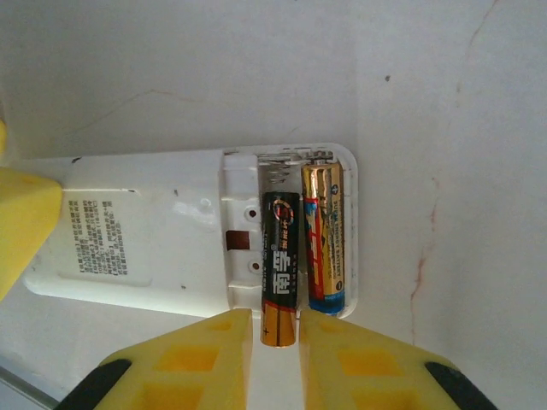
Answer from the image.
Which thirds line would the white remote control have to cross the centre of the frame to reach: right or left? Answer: Right.
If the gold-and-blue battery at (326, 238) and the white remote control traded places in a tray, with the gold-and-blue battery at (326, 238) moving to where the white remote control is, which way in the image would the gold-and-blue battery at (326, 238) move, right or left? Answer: Left.
